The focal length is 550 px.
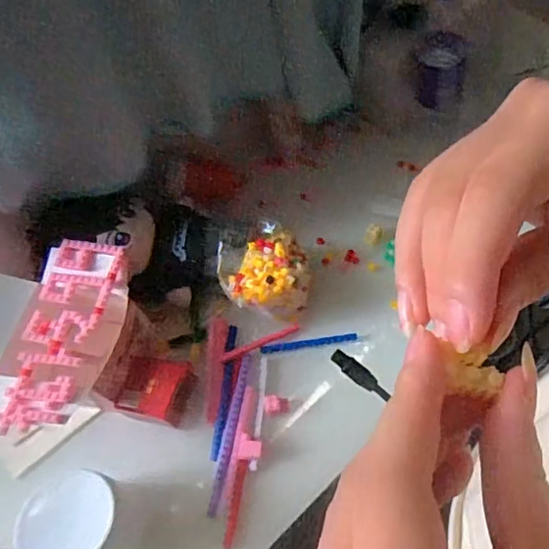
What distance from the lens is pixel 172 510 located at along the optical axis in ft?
1.87

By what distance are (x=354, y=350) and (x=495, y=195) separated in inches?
18.05

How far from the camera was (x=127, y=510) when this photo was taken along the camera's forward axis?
1.831 ft

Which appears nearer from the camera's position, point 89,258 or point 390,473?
point 390,473

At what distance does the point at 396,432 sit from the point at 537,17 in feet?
1.95

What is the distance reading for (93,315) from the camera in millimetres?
537

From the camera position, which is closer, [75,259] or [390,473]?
[390,473]

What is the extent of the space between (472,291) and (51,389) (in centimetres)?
45.1

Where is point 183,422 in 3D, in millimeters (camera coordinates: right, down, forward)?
(-81, 140, 568)

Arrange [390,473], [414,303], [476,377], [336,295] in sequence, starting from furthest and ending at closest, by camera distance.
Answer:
[336,295], [414,303], [476,377], [390,473]

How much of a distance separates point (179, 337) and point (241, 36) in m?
0.32

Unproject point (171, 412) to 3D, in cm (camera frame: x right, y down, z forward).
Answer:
(-9.3, 13.0, 56.5)

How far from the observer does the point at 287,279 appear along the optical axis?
0.57 meters

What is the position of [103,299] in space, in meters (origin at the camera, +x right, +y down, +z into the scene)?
(-0.151, 0.020, 0.546)

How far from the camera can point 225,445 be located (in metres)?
0.55

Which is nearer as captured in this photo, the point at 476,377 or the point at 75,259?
the point at 476,377

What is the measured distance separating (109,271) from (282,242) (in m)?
0.17

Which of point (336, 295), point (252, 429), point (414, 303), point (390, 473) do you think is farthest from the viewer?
point (336, 295)

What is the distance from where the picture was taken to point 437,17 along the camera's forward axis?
0.57 metres

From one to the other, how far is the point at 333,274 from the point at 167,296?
0.18 m

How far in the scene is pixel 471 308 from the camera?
0.474 feet

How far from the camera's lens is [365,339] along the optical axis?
59.3 centimetres

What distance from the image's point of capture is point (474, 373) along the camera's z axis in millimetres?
150
